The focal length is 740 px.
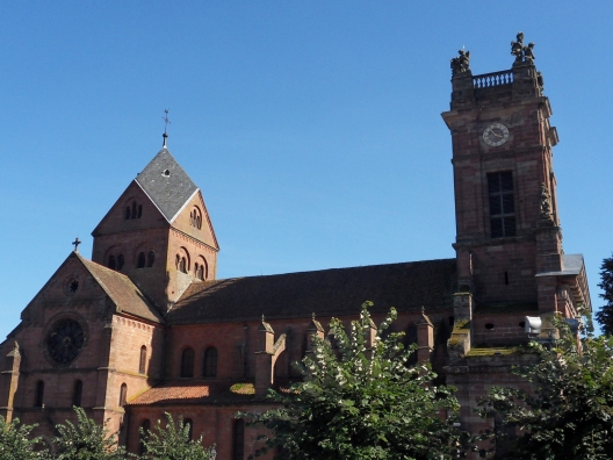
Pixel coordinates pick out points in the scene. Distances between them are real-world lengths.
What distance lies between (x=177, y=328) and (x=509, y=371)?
22222 mm

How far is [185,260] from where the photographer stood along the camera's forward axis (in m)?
51.6

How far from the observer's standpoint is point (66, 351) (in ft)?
142

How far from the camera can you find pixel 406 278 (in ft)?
136

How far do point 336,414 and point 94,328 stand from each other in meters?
27.6

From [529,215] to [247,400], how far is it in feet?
56.7

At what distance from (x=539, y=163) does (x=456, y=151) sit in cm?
434

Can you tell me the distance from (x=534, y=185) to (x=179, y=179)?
27.9 metres

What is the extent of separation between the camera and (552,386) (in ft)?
57.3

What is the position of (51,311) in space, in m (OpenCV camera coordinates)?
(-15.45, 4.96, 44.47)

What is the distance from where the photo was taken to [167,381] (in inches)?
1752

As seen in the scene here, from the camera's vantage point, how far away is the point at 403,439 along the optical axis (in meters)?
18.3

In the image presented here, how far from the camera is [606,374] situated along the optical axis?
16.9m

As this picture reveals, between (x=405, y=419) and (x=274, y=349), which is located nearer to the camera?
(x=405, y=419)

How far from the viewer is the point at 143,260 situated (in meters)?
50.3

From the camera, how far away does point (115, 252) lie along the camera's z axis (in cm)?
5180

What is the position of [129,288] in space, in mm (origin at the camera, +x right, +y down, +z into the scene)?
(-11368, 3766, 47152)

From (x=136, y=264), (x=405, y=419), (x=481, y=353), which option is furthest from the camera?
(x=136, y=264)

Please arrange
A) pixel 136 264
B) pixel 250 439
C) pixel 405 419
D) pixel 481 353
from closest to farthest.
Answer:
pixel 405 419 < pixel 481 353 < pixel 250 439 < pixel 136 264

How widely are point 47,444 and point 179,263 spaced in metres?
15.1

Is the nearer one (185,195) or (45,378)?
(45,378)

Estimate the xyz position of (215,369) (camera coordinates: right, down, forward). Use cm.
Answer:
(-543, 833, 4392)

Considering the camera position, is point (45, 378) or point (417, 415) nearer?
point (417, 415)
